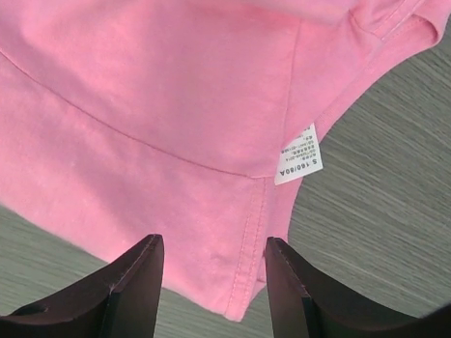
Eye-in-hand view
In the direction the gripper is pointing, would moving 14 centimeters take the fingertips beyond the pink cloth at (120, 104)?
Yes.

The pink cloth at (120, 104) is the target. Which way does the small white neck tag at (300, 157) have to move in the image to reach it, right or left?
Left.

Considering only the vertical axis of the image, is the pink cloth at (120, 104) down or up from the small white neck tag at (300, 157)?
Up.

